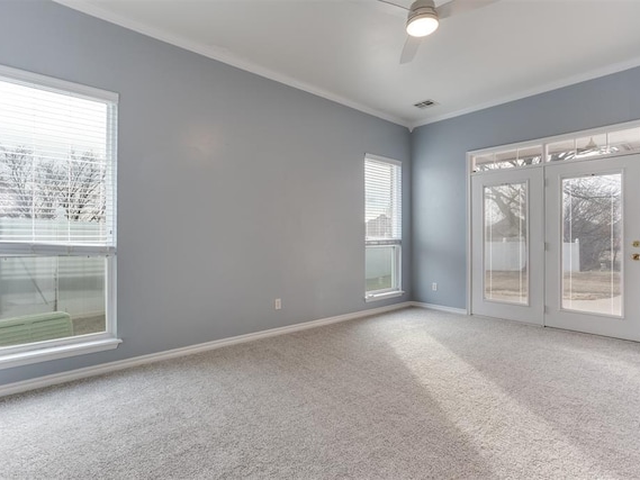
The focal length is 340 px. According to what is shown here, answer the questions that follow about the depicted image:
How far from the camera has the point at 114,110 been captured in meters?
2.89

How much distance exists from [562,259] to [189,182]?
14.5 ft

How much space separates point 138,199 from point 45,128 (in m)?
0.83

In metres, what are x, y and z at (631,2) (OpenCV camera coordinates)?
(2.49, -1.90, 2.78)

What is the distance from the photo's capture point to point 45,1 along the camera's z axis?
2.52 meters

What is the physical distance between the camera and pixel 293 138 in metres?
4.13

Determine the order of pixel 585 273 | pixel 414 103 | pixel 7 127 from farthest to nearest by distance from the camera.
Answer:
pixel 414 103
pixel 585 273
pixel 7 127

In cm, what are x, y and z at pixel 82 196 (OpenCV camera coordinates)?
(-197, -36, 278)

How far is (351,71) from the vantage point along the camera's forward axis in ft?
12.7

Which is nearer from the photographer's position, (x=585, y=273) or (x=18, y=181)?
(x=18, y=181)

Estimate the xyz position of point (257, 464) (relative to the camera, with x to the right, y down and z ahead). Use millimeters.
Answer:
(-318, 1127, 1702)

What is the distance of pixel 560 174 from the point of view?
4.26 m

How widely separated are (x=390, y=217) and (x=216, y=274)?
3.06 metres

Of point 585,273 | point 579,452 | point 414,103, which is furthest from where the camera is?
point 414,103

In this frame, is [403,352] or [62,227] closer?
[62,227]

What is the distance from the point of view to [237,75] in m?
3.62

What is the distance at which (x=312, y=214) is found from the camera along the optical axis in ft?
14.2

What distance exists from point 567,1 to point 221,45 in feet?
9.78

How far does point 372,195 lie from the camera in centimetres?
517

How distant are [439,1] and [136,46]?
2.56m

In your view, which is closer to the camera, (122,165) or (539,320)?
(122,165)

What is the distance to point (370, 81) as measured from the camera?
13.5 ft

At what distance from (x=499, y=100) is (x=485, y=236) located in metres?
1.88
